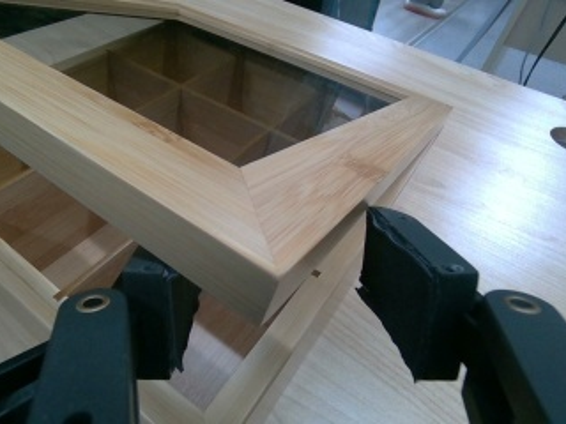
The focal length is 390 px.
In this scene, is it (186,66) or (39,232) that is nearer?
(39,232)

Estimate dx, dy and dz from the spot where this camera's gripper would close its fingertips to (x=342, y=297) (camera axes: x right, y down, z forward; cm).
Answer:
(3.6, 4.5, 12.3)

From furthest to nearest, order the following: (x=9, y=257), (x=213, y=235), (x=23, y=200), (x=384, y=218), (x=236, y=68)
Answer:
(x=236, y=68) → (x=23, y=200) → (x=9, y=257) → (x=384, y=218) → (x=213, y=235)

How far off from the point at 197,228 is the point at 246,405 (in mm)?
60

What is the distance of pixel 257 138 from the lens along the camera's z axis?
216 mm

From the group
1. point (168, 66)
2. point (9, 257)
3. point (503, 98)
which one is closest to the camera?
point (9, 257)

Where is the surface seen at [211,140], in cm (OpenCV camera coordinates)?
(-4.7, -4.7, 24.9)

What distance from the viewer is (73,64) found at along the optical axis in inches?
9.54

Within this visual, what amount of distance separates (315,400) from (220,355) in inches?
2.10

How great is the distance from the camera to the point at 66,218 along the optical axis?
210 mm

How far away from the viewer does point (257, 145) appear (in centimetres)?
21.5

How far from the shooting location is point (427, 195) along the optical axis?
1.039 feet

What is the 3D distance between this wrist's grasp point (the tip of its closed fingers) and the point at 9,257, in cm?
11.1

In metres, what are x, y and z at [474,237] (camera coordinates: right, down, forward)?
(0.138, 0.019, 0.291)

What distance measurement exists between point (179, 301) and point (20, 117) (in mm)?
56

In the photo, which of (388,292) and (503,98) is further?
(503,98)

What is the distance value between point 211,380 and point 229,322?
0.108ft

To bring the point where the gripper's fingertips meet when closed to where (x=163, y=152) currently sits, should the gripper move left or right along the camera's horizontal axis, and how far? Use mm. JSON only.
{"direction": "left", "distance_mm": 25}

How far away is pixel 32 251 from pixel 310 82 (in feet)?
0.677

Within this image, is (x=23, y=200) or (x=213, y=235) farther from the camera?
(x=23, y=200)

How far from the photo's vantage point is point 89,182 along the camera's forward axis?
7.8 cm

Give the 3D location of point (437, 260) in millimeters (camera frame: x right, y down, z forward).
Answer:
(28, 9, 72)

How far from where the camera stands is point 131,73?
0.845 ft

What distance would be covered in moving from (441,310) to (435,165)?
11.82 inches

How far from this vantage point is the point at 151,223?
7.2cm

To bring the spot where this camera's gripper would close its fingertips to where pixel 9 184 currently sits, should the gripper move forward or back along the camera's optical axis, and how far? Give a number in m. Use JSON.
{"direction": "forward", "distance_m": 0.057}

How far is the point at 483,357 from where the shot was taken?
2.58 inches
